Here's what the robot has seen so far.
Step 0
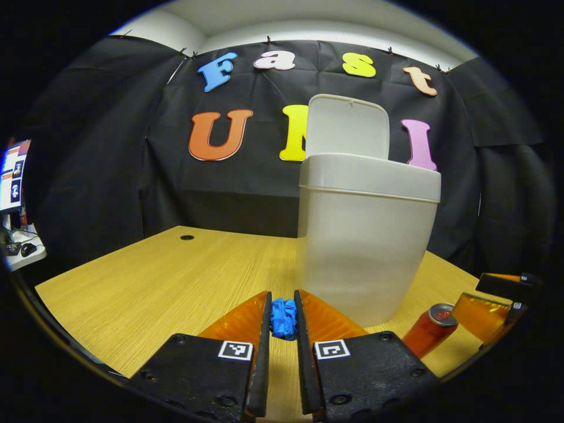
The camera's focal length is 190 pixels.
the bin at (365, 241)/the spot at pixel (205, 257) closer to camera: bin at (365, 241)
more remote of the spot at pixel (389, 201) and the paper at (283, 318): spot at pixel (389, 201)
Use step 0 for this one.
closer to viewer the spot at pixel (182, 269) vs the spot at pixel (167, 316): spot at pixel (167, 316)
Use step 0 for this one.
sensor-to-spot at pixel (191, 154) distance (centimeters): 74
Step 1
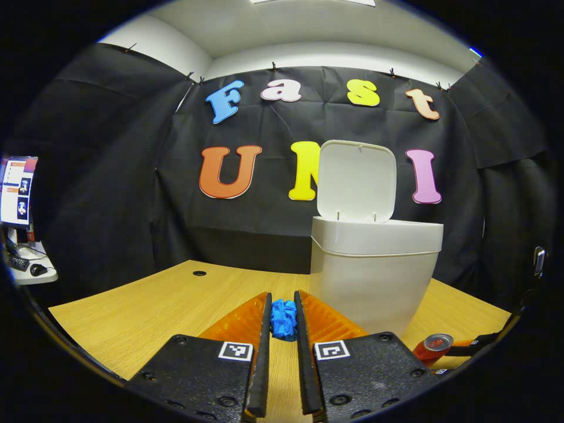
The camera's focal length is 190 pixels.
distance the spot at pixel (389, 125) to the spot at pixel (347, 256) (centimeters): 89
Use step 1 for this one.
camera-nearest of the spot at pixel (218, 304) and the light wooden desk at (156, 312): light wooden desk at (156, 312)
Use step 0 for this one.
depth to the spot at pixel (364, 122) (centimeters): 32
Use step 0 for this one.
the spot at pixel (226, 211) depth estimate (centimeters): 75
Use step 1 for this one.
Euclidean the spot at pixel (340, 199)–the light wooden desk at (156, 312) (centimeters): 50
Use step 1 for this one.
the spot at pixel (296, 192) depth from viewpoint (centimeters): 76
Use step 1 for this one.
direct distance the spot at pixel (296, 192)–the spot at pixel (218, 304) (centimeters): 56
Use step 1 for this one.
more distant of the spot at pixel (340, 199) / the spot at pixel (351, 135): spot at pixel (351, 135)
